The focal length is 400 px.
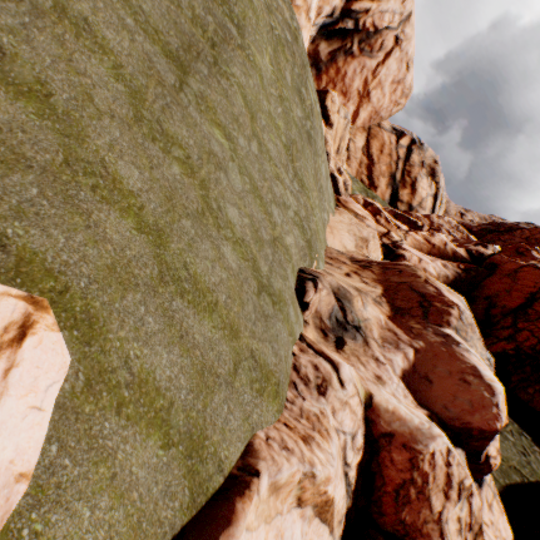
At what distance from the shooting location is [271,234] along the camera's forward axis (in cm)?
1487

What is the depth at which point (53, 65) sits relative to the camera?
8228mm

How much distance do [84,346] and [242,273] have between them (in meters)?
6.03

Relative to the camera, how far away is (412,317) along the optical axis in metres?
20.1

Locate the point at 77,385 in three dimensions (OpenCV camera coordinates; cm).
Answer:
(-309, 184, 614)

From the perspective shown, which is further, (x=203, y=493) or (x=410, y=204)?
(x=410, y=204)

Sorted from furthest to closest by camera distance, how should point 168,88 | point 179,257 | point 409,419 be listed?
1. point 409,419
2. point 168,88
3. point 179,257

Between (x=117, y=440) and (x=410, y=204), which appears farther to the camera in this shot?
(x=410, y=204)

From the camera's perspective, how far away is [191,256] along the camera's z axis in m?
9.95

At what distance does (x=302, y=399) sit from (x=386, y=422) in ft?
12.3

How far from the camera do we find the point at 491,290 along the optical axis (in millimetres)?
38989

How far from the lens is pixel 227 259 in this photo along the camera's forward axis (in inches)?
450

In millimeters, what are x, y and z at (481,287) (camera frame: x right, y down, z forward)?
(19055, 1518, 39407)

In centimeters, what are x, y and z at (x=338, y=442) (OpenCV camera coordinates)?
(190, 497, 1208)

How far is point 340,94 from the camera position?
53.0 m

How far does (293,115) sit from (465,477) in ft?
59.2

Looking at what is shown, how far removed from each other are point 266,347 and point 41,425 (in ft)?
22.4

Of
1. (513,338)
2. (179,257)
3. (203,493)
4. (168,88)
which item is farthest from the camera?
(513,338)

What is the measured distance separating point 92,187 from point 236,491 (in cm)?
681

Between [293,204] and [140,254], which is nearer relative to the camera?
[140,254]

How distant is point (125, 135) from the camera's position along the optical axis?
949cm

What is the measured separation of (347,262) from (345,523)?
13.5 m

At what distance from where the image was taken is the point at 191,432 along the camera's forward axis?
798cm
